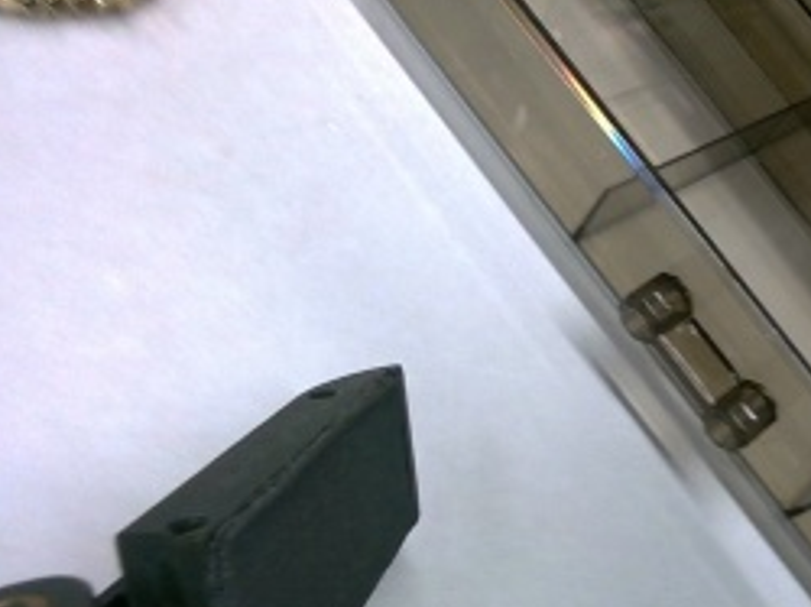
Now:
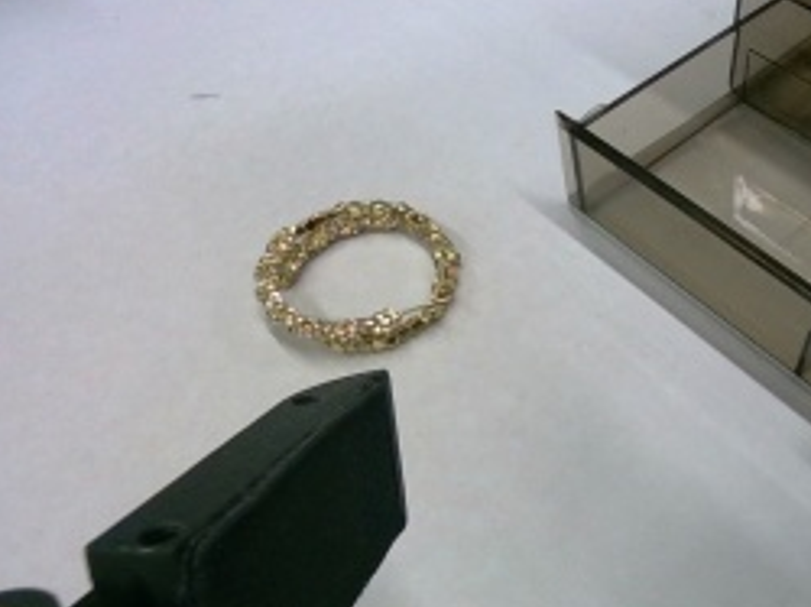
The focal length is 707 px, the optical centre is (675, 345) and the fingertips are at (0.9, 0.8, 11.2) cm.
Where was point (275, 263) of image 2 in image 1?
out of view
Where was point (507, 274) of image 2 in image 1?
[245, 1]
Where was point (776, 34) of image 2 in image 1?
out of view
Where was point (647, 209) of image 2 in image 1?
[459, 5]
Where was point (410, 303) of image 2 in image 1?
out of view
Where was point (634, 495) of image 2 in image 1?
[351, 308]
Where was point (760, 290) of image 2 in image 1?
[562, 139]
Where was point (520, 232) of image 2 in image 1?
out of view
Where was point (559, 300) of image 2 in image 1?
[311, 60]
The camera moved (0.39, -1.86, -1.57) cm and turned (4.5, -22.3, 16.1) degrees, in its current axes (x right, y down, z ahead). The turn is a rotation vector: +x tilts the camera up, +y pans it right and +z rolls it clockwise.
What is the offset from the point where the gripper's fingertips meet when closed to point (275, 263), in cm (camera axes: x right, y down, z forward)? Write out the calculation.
Same point in image 1: out of view, so can't triangulate
Depth: about 17.2 cm
Right of the camera = (x - centre x) * depth / focal length = (275 - 675) * 17.2 / 707 = -9.7 cm
Down from the camera = (y - centre y) * depth / focal length = (263 - 345) * 17.2 / 707 = -2.0 cm
Offset = (right, down, depth) - fingertips = (-9.7, -2.0, 17.2) - (0.9, 0.8, 11.2) = (-10.6, -2.8, 6.0) cm
Is that point where the fingertips would close? no
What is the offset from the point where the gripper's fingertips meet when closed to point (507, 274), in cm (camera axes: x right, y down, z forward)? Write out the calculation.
Same point in image 1: (245, 1)
Lens distortion: small
With the camera's turn undone = (245, 1) rotated by (-4.5, 22.3, -16.1) degrees = (512, 186)
Shift in y = 186 - 274 = -88 px
Pixels from centre = 186 - 345 = -159 px
Depth = (focal length * move down - pixels from centre * move ahead) / shift = (707 * (-1.86) - (-159) * (-1.57)) / (-88) = (-1315.02 - 249.63) / (-88) = -1564.65 / (-88) = 17.8 cm
Right of the camera = (x - centre x) * depth / focal length = (507 - 675) * 17.8 / 707 = -4.2 cm
Down from the camera = (y - centre y) * depth / focal length = (274 - 345) * 17.8 / 707 = -1.8 cm
Offset = (right, down, depth) - fingertips = (-4.2, -1.8, 17.8) - (0.9, 0.8, 11.2) = (-5.1, -2.6, 6.6) cm
Is that point where the fingertips would close? no
